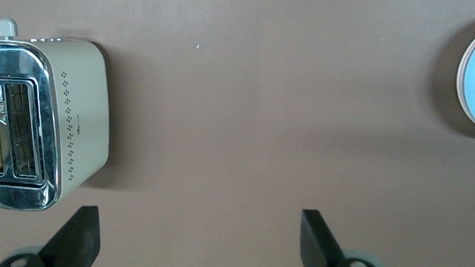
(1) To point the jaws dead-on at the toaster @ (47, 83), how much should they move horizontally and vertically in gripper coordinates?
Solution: left: 22.5cm, up: 5.6cm
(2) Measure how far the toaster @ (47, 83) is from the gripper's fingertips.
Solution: about 37.9cm
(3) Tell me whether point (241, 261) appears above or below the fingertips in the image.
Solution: below
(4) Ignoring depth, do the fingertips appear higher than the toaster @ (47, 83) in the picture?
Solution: no
